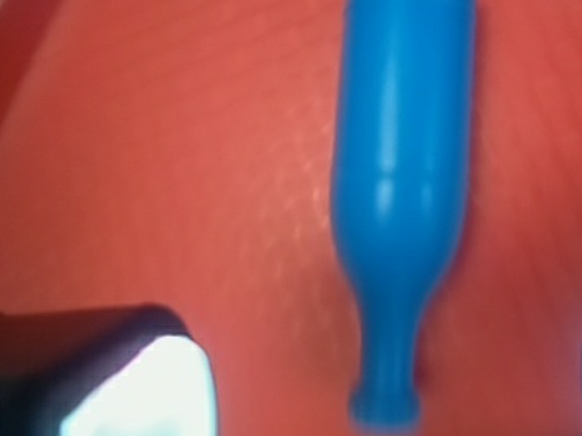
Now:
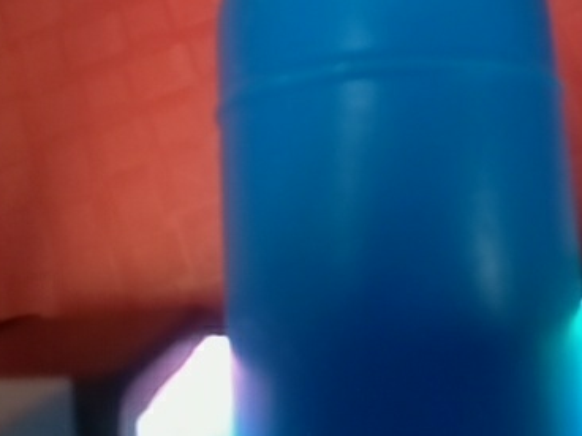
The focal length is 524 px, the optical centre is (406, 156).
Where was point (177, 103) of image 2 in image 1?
[278, 7]
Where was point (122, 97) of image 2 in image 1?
[252, 5]
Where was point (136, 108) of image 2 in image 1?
[259, 9]
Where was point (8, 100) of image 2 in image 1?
[196, 7]
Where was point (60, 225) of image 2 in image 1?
[223, 63]
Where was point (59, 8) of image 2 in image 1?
out of view
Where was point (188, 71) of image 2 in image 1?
out of view
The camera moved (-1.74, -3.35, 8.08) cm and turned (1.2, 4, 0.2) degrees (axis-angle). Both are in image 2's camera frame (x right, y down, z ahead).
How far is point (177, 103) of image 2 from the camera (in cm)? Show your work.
Match in image 1: (278, 7)
Lens distortion: small
Corrected for the turn = (278, 7) rotated by (-1.2, -4, -0.2) degrees = (239, 16)
Disparity in y = 16 - 103 = -87 px
Pixels from centre = 16 - 156 = -140 px
Depth = (focal length * move down - pixels from centre * move ahead) / disparity = (524 * (-3.35) - (-140) * 8.08) / (-87) = (-1755.4 - (-1131.2)) / (-87) = -624.2 / (-87) = 7.2 cm
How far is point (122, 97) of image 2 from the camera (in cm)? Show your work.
Match in image 1: (252, 5)
Lens distortion: too large to triangulate
Estimated depth: about 7.1 cm
